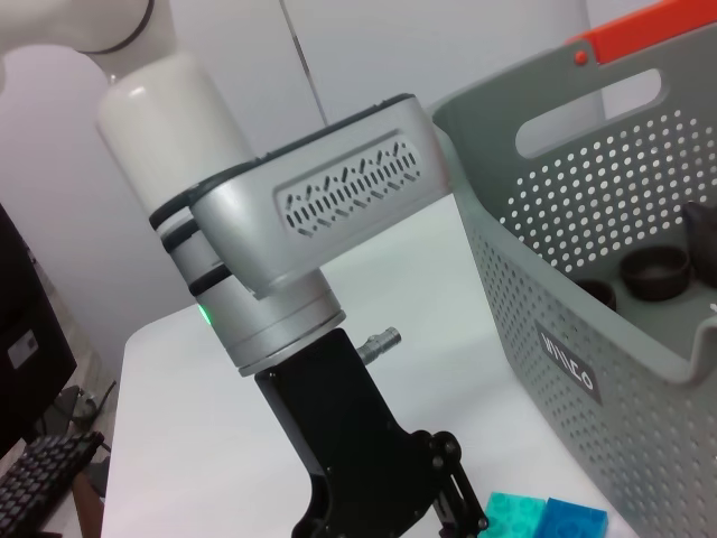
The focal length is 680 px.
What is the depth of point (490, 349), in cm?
50.0
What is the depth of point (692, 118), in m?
0.473
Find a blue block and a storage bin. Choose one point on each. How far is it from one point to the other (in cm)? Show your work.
Blue block: pixel (575, 521), depth ~ 35.1 cm
Storage bin: pixel (560, 259), depth ~ 49.3 cm
Difference in the image plane ~ 14.1 cm
Depth difference = 49.3 - 35.1 = 14.2 cm
Distance = sqrt(difference in the image plane**2 + depth difference**2) = sqrt(14.1**2 + 14.2**2) = 20.0 cm
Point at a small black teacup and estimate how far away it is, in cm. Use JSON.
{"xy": [655, 269], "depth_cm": 49.2}
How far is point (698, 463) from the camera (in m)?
0.238
